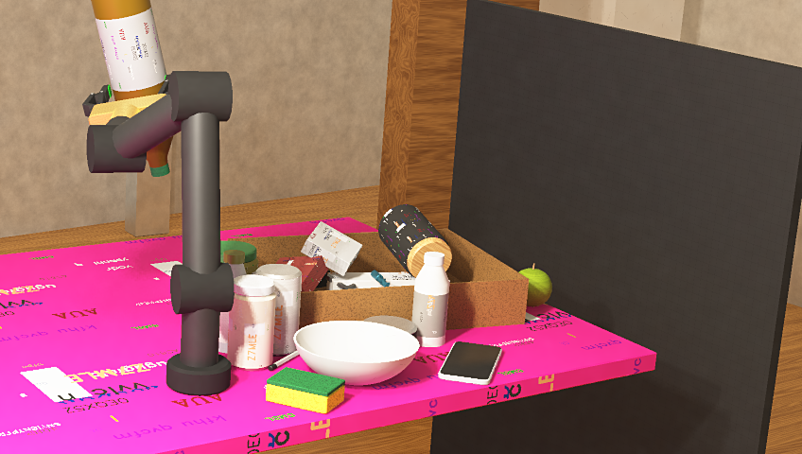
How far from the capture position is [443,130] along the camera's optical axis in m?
3.914

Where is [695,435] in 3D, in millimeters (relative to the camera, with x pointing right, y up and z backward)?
(510, -361, -2628)

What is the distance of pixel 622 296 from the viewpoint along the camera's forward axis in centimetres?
274.2

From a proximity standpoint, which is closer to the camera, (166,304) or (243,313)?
(243,313)

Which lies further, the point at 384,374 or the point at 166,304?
the point at 166,304

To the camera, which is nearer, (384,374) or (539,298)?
(384,374)

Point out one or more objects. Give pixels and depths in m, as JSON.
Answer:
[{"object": "bottle", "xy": [431, 301], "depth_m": 2.248}, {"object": "jar", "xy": [252, 323], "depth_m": 2.093}]

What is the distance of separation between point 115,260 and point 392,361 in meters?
0.722

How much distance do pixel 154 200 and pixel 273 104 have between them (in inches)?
30.03

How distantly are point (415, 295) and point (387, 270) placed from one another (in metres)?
0.360

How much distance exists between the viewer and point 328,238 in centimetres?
242.5

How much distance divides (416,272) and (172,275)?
20.93 inches

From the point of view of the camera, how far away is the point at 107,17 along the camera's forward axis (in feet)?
7.575

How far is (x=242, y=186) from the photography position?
590.4 cm

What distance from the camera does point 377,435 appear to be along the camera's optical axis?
3.793 metres

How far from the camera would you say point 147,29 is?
233.1cm

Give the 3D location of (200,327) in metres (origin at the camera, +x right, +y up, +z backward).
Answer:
(-0.264, -0.133, -2.004)

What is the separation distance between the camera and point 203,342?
6.596ft
